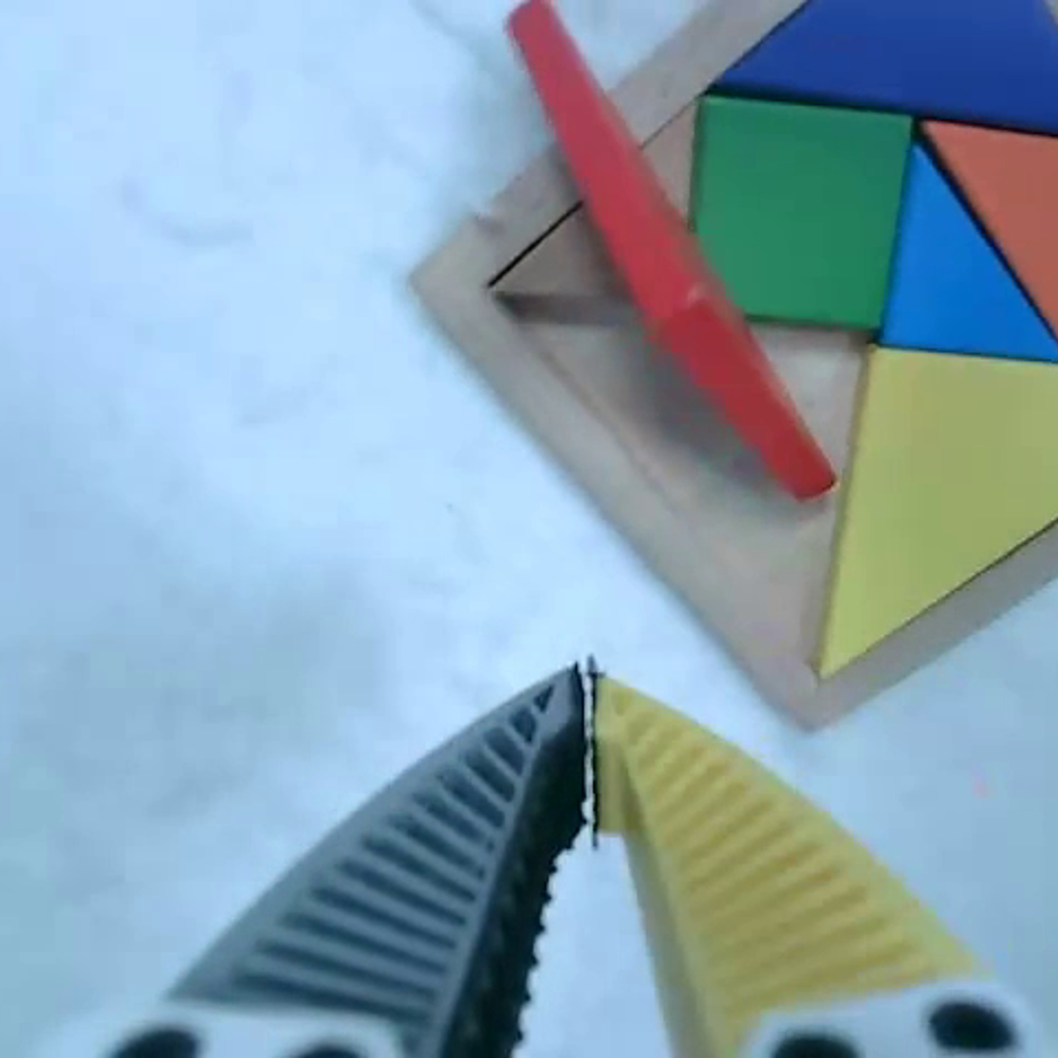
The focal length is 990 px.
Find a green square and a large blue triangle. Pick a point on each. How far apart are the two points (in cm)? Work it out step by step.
Green square: pixel (799, 208), depth ≈ 17.2 cm
Large blue triangle: pixel (920, 54), depth ≈ 16.3 cm
Difference in the image plane ≈ 2.9 cm
Depth difference = 17.2 - 16.3 = 0.9 cm
Distance = √(difference in the image plane² + depth difference²) = √(2.9² + 0.9²) = 3.0 cm
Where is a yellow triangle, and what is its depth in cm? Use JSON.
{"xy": [986, 477], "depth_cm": 19.4}
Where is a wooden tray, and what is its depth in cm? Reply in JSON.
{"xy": [609, 463], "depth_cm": 19.8}
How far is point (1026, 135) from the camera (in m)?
0.17
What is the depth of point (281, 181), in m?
0.18
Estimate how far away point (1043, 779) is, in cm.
22.0
